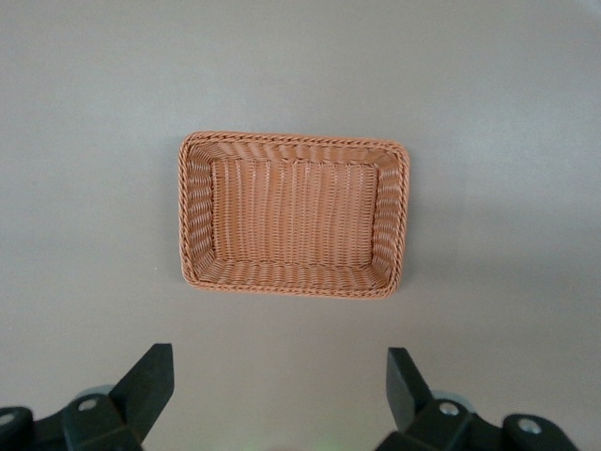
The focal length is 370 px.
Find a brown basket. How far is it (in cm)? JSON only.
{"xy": [286, 213], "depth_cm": 61.4}
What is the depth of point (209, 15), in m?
0.563
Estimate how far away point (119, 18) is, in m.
0.565
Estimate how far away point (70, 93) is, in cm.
58.5
